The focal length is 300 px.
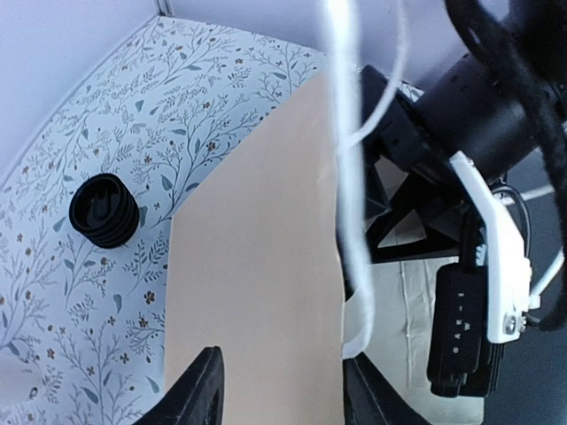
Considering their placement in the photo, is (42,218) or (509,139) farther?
(42,218)

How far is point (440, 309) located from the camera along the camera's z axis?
9.9 cm

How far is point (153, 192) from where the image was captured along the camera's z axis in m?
0.425

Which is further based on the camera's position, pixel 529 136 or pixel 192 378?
pixel 529 136

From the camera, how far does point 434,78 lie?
535 millimetres

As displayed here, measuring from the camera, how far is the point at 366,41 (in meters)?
0.534

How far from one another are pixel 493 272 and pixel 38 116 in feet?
2.440

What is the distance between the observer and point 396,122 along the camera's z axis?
4.33 inches

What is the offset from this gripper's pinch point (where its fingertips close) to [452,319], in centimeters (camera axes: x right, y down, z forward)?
(6.3, -1.1, 0.0)

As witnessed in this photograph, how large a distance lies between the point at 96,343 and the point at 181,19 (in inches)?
27.88

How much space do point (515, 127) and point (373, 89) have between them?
0.066 metres

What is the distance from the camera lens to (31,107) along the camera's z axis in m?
0.454

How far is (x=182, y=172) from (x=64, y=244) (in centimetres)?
22.7

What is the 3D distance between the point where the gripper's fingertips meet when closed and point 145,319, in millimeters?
328

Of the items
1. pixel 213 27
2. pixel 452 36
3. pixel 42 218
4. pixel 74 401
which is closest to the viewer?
pixel 74 401

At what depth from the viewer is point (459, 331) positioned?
9.0 centimetres

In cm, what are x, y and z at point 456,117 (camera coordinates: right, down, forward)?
(7.6, -3.9, 11.1)

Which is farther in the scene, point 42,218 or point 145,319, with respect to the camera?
point 42,218

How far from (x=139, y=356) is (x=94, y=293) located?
0.113 m

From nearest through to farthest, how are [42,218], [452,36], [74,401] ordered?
1. [74,401]
2. [42,218]
3. [452,36]

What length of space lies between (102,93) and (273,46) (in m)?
0.366

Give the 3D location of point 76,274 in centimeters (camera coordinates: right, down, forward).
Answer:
(-30.4, 9.8, 37.3)

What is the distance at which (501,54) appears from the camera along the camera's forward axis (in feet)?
0.281

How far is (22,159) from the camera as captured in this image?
1.496 ft

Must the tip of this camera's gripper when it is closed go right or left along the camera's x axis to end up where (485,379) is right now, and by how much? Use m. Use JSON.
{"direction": "right", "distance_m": 0.071}

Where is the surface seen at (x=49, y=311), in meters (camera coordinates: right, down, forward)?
(-0.352, 0.157, 0.348)

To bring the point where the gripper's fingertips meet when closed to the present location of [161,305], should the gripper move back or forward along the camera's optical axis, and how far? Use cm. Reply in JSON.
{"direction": "forward", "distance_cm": 26.7}
